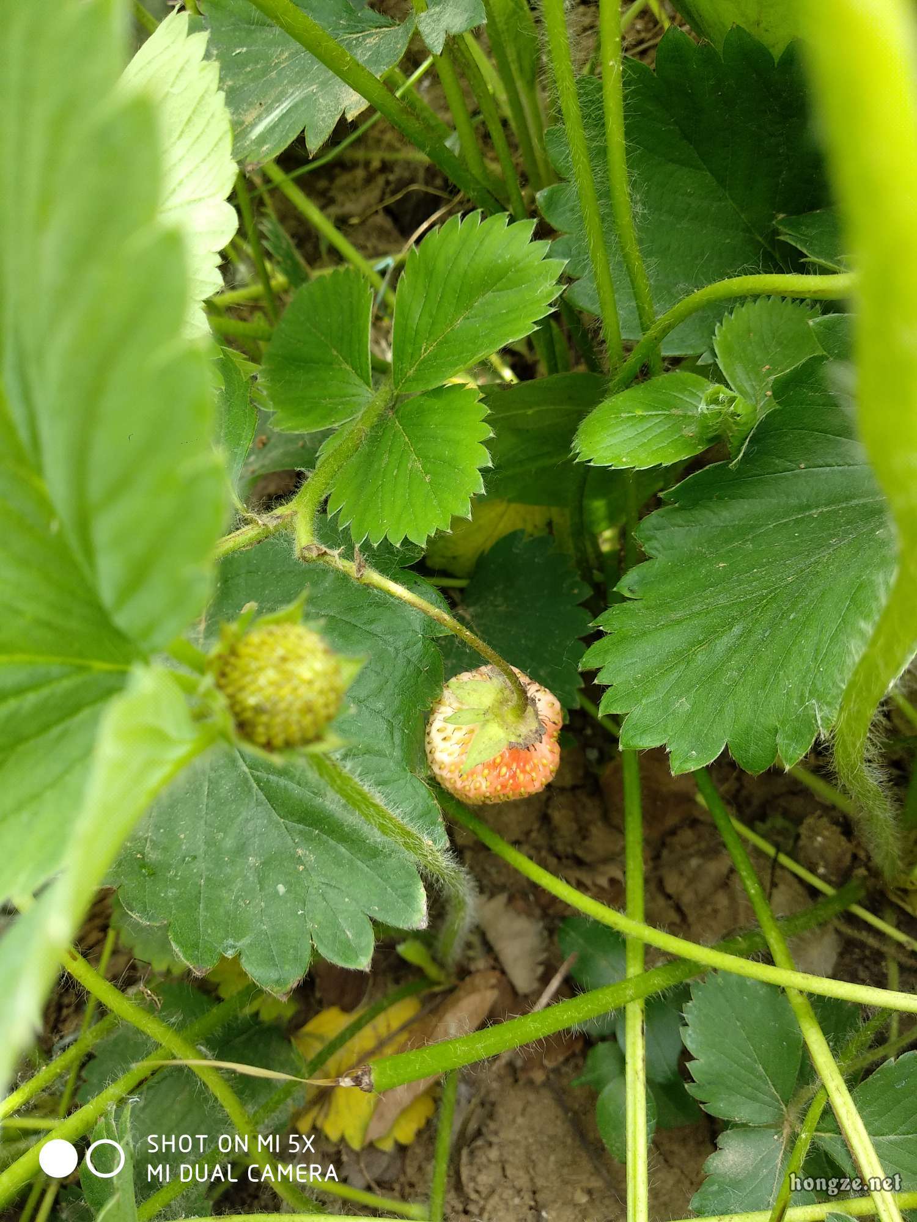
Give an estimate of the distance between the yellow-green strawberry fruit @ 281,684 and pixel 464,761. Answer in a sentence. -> The vector from the yellow-green strawberry fruit @ 281,684 to pixel 464,761 has a length of 83 mm.
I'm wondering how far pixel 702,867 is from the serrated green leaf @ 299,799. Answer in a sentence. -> The distance of the serrated green leaf @ 299,799 from pixel 702,867 is about 111 mm.
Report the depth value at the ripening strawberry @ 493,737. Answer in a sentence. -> In camera coordinates, the ripening strawberry @ 493,737 has a depth of 227 mm.
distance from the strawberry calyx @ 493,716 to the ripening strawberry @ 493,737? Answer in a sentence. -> Taking depth into account, the strawberry calyx @ 493,716 and the ripening strawberry @ 493,737 are 4 mm apart.
